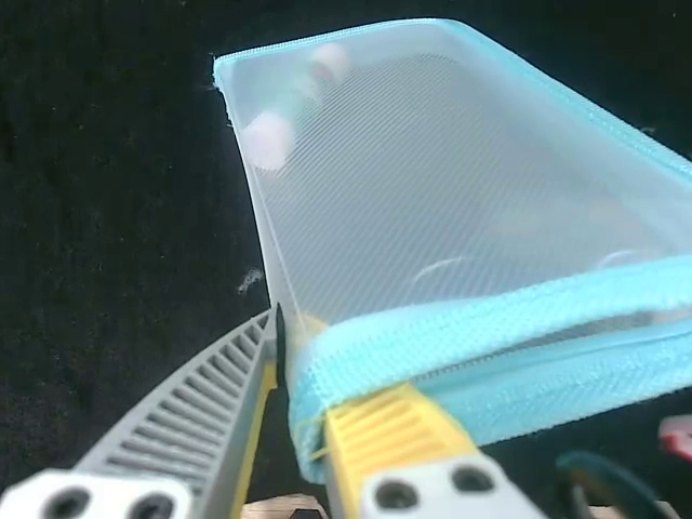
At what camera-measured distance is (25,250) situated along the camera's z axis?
27.0 centimetres

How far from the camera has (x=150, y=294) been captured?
0.275m

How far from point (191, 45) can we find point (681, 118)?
277 millimetres

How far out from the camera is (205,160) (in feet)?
0.889

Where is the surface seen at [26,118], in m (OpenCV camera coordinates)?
(-0.166, -0.073, 0.267)

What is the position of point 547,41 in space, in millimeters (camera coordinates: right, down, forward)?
(118, -117, 273)

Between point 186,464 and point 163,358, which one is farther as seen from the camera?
point 163,358

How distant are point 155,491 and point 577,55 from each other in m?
0.296

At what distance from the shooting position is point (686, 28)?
0.272 meters

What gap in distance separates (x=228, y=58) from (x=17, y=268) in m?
0.163

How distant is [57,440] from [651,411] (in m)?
0.348

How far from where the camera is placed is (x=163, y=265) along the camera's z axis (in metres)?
0.274

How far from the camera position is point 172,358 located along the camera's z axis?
0.278 meters

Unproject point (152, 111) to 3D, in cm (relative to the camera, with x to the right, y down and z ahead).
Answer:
(-9.9, -7.7, 26.9)

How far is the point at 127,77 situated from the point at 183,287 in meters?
0.118

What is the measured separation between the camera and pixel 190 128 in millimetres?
270

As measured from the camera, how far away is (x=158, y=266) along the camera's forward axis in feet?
0.900

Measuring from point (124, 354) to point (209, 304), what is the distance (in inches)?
2.15

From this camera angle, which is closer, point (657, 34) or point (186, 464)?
point (186, 464)

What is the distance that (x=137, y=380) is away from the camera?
278mm
